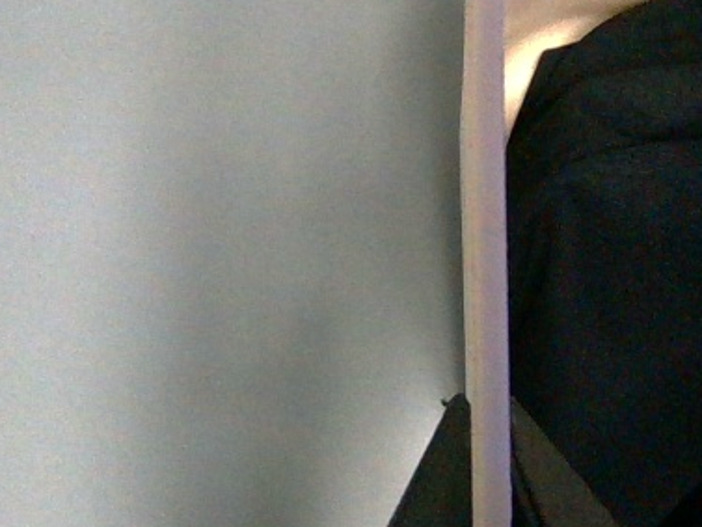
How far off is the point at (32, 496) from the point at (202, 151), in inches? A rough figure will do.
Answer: about 7 inches
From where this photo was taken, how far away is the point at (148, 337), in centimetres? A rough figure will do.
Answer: about 34 centimetres
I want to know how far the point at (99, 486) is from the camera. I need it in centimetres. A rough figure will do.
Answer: about 34 centimetres
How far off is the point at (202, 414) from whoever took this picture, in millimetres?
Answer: about 332 millimetres
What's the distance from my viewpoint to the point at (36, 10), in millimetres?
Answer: about 349 millimetres
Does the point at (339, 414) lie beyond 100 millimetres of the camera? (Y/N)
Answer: Y
